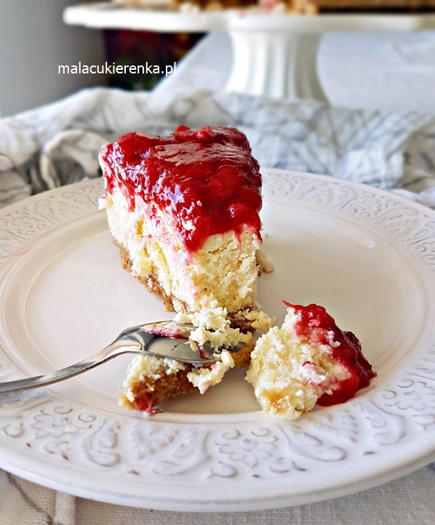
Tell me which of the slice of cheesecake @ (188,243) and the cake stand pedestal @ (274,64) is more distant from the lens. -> the cake stand pedestal
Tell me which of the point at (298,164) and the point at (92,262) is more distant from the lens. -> the point at (298,164)
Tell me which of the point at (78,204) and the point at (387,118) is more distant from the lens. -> the point at (387,118)
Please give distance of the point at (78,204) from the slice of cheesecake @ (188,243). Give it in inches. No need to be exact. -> roughly 5 in
